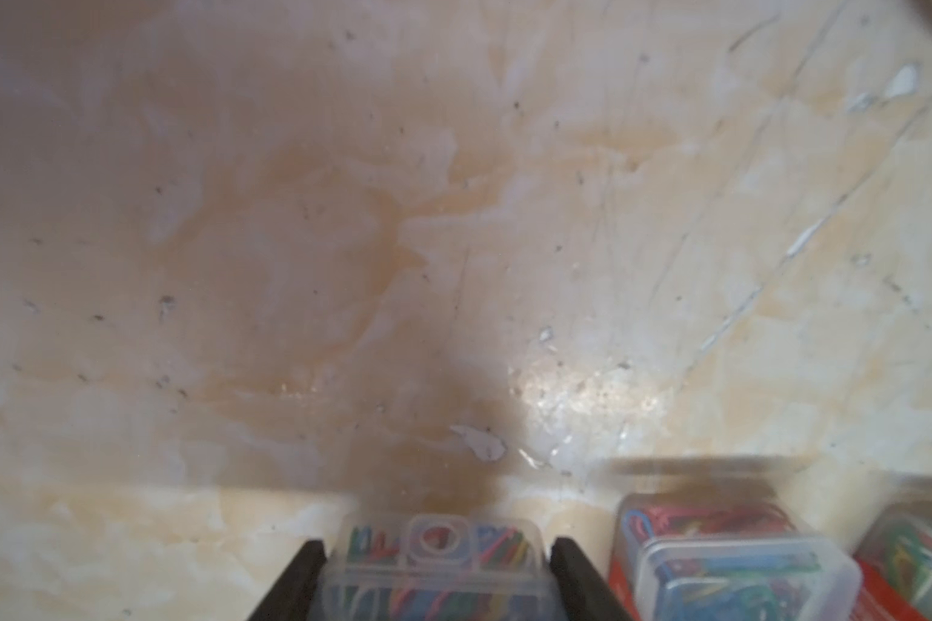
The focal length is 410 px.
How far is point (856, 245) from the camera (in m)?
0.098
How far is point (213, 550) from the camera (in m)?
0.119
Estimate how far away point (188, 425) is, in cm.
10.7
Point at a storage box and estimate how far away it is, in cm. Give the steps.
Position in the image: (436, 615)
Opposite edges: (312, 605), (562, 605)
Size in the image = 562 − 312 = 250 px
True size ≈ 4.8 cm
Distance = focal length × true size ÷ size in the image = 410 × 4.8 ÷ 250 = 7.9 cm
